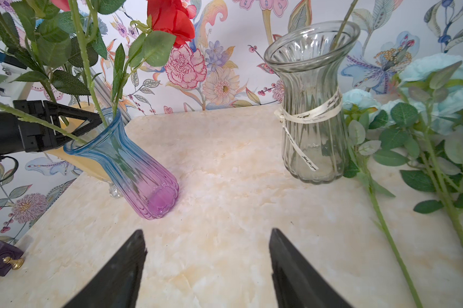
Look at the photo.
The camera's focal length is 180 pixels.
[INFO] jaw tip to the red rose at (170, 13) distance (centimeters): 25.1
